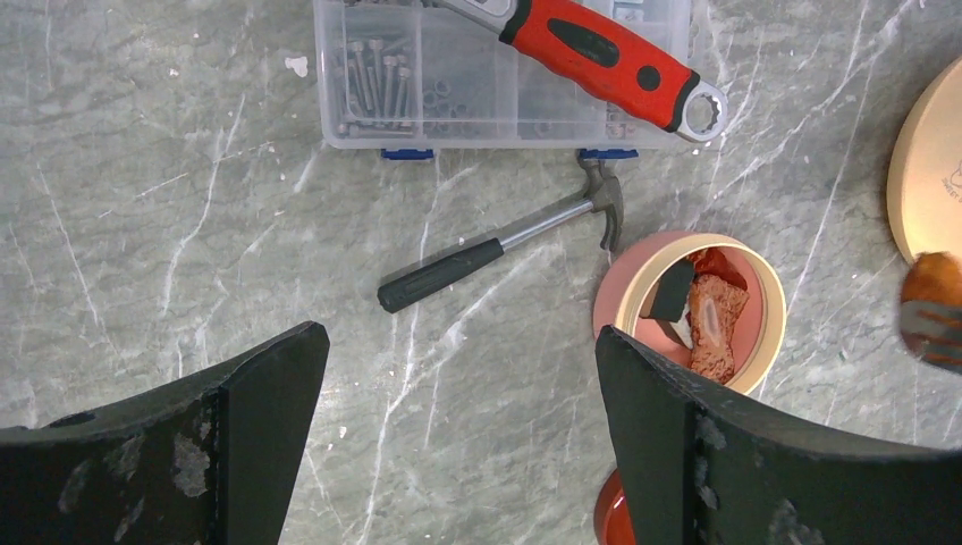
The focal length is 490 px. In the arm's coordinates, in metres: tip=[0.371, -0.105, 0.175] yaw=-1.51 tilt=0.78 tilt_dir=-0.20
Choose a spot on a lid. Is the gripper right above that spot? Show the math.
Lid: pixel (927, 156)
Where the gripper would land: (408, 269)
Error right in the image ≈ 0.395 m
Error up in the image ≈ 0.080 m
Image right, in the arm's axes = (cos(yaw), sin(yaw)) = (cos(-1.51), sin(-1.51)) = (0.061, -0.998)
Image up, in the arm's axes = (-sin(yaw), cos(yaw)) = (0.998, 0.061)
Move = error right × image right + error up × image up = 0.395 × (0.061, -0.998) + 0.080 × (0.998, 0.061) = (0.104, -0.389) m
New position = tip + move = (0.371, -0.105) + (0.104, -0.389) = (0.475, -0.494) m
Length of the move = √(0.104² + (-0.389)²) = 0.403 m
Lined up (within 0.02 m)? 0.403 ≥ 0.02, so no
